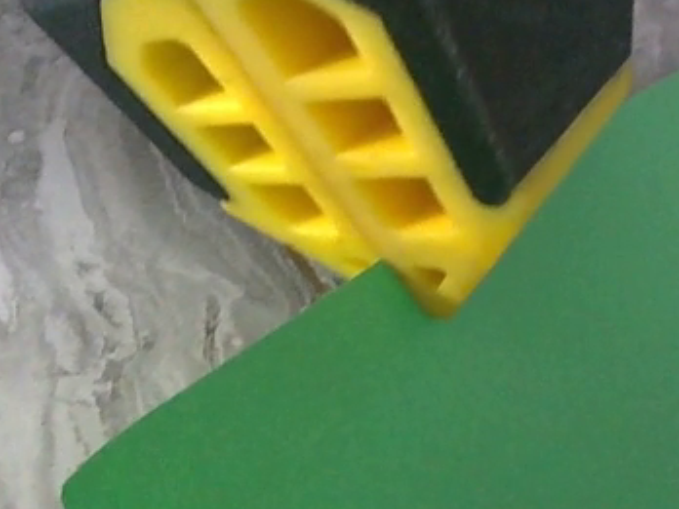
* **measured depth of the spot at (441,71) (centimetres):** 6.8
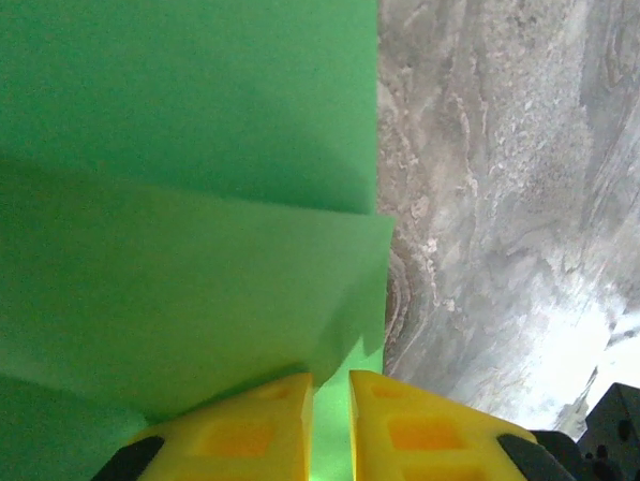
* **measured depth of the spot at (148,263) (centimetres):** 5.4
